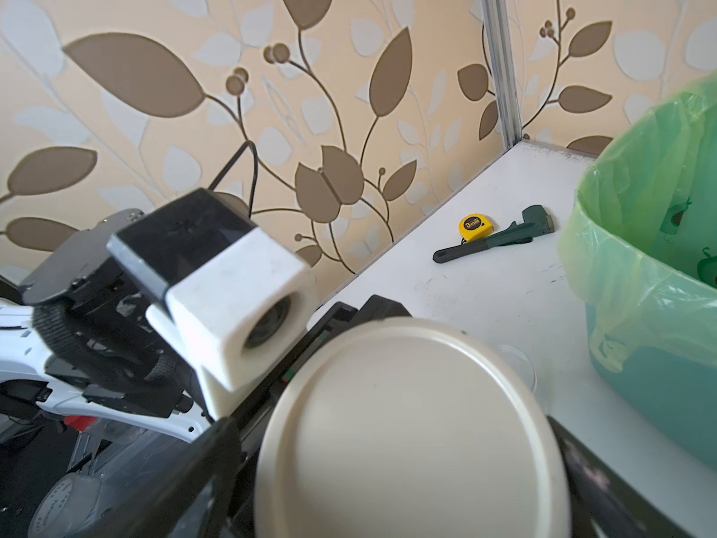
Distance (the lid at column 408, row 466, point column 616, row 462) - 37.6 cm
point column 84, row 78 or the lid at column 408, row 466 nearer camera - the lid at column 408, row 466
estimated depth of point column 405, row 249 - 68.0 cm
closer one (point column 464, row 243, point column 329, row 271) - point column 464, row 243
